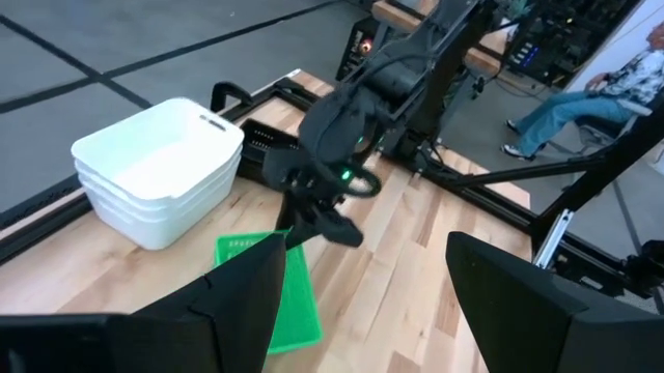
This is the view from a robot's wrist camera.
Is the separation between the spot at 257,135 and the camera under 1.1 m?
yes
What is the depth separation between the spot at 515,265 and the spot at 433,169, the farther of the two? (Unit: m) Just the number.
0.760
Report the depth value at the spot at 118,72. (Unit: m) Just the number.
2.113
